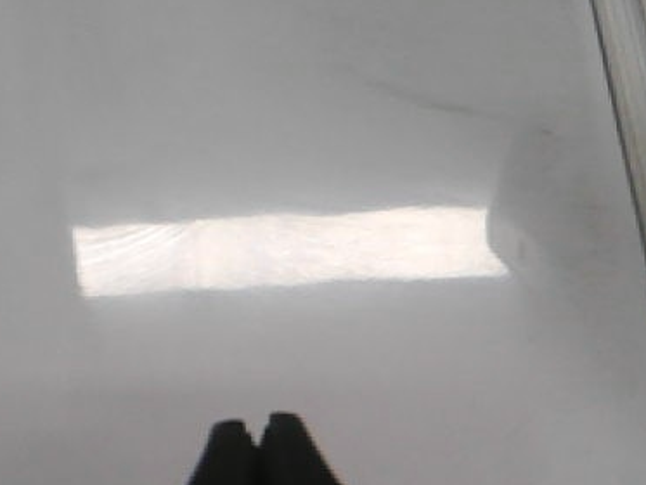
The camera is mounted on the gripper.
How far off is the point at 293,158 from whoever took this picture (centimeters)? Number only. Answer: 22
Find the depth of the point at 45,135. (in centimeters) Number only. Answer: 22
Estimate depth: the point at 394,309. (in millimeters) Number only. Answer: 204
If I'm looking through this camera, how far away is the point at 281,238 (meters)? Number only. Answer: 0.21
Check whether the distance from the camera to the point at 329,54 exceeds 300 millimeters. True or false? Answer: false
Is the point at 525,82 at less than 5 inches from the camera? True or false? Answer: false
